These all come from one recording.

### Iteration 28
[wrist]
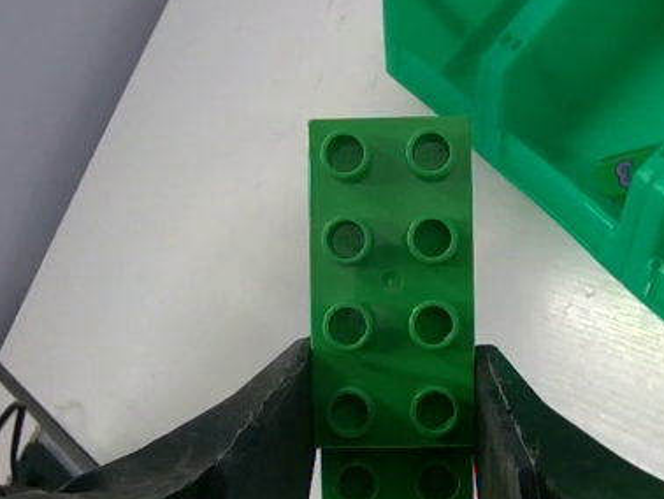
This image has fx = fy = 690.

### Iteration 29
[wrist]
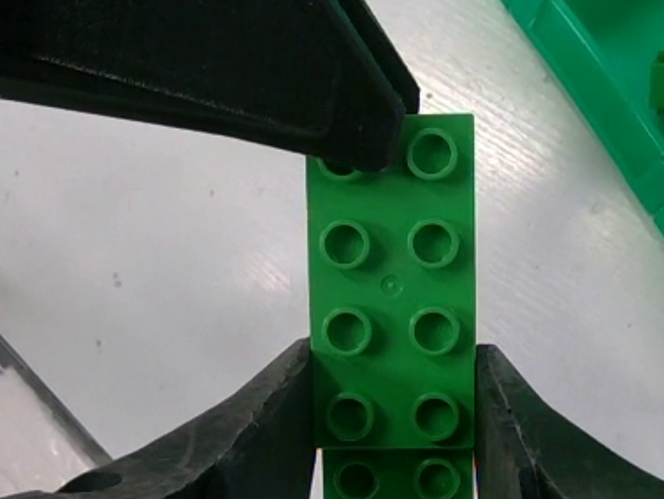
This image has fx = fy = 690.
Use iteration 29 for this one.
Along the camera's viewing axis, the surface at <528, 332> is 321 mm out.
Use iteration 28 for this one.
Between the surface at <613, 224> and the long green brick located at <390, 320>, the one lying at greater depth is the surface at <613, 224>.
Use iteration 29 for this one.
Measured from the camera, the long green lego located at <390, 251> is 123 mm away.
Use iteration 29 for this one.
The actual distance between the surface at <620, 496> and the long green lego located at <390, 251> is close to 64 mm.
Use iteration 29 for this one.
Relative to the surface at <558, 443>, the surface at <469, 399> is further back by 36 mm.
